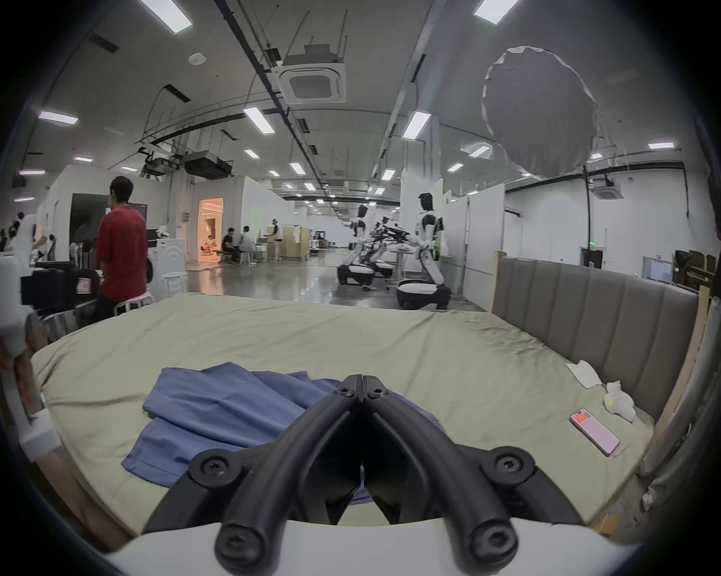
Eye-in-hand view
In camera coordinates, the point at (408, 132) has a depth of 3.99 m.
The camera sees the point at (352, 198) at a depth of 7.78 m.
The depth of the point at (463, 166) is 7.12 m.
